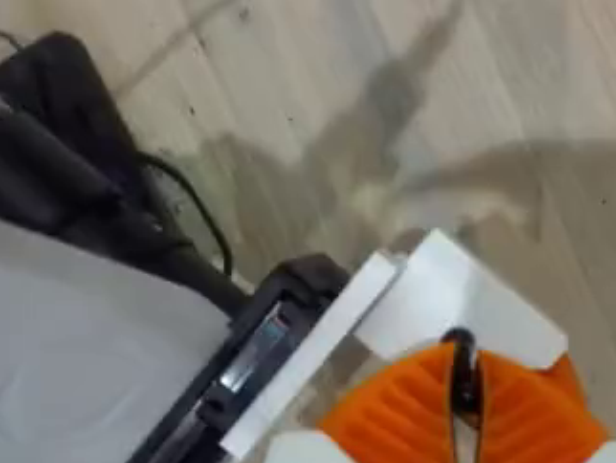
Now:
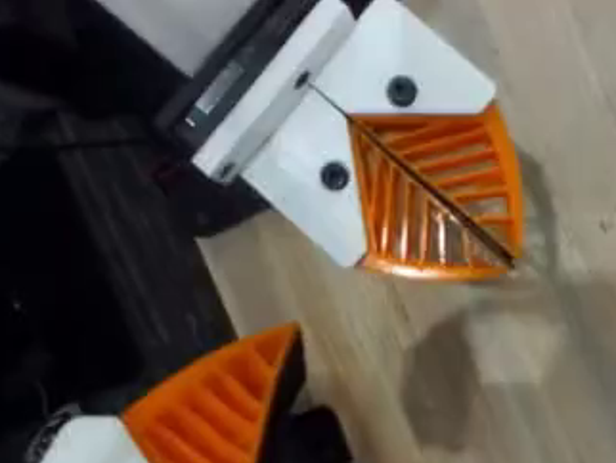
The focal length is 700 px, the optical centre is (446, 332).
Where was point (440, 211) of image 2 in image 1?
out of view
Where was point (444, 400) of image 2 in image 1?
out of view
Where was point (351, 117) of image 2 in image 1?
out of view
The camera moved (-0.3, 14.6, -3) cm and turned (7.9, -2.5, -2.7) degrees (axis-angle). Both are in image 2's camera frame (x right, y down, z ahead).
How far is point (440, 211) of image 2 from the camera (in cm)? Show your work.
In image 1: out of view, so can't triangulate
Depth by eye ≈ 24.0 cm
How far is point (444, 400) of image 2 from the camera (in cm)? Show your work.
In image 1: out of view, so can't triangulate
Depth by eye ≈ 40.4 cm
